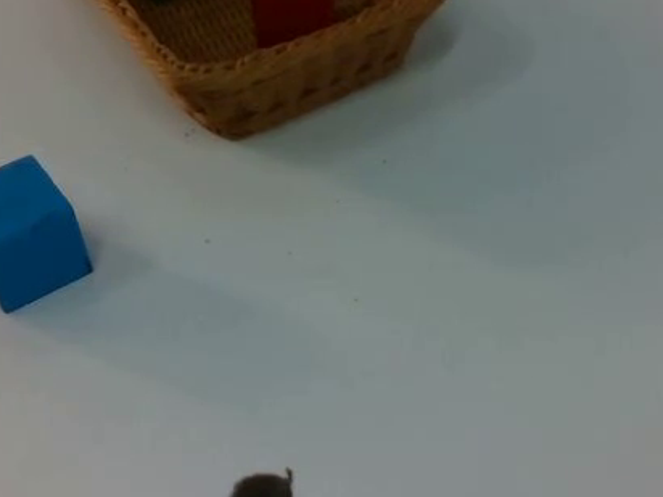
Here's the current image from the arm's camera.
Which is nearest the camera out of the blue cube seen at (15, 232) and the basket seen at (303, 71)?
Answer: The blue cube is in front.
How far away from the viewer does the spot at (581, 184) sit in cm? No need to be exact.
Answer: I'd estimate 56 centimetres.
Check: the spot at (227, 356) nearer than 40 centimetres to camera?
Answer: No
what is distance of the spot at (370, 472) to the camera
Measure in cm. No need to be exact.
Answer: Roughly 43 centimetres from the viewpoint.
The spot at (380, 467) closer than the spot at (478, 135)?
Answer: Yes
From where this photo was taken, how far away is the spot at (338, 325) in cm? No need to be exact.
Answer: It's roughly 49 centimetres from the lens.
